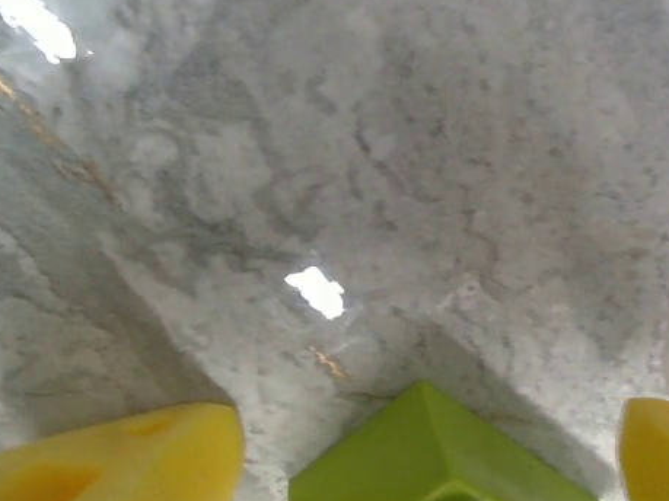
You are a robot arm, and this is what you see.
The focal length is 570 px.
### For this image, determine the depth of the lime green plastic brick seen at (x=424, y=484). Report lengths in centimetres. No need to be exact. Don't use digits.
Eight centimetres.

